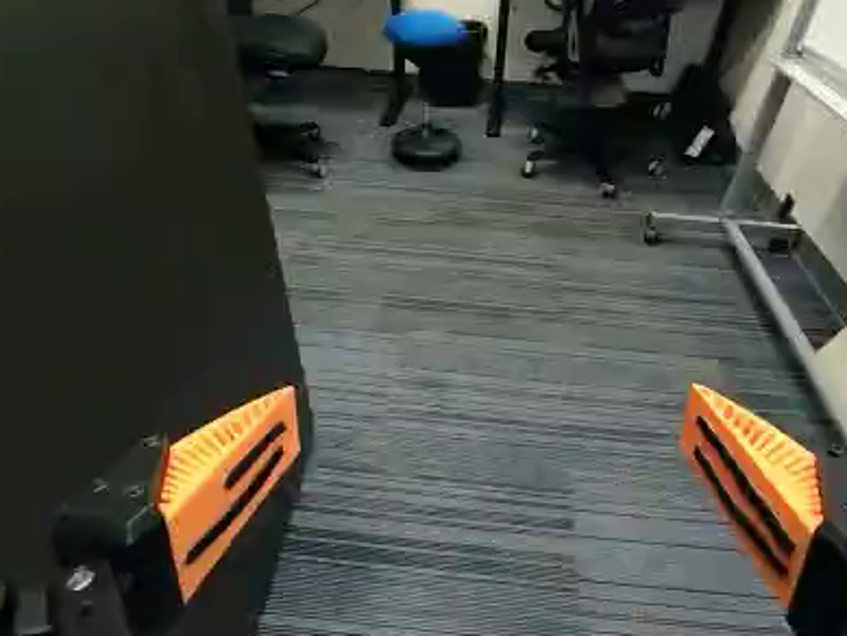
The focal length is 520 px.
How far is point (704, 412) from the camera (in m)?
0.169
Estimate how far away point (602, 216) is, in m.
2.057
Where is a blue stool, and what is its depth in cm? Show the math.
Location: (430, 40)
Endpoints: (423, 168), (435, 12)
Apparent span = √((435 − 423)² + (168 − 12)²) = 156 px
Real span ≈ 61.3 cm
Distance = focal length × real span / apparent span = 520 × 61.3 / 156 = 204.3 cm
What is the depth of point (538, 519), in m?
1.079
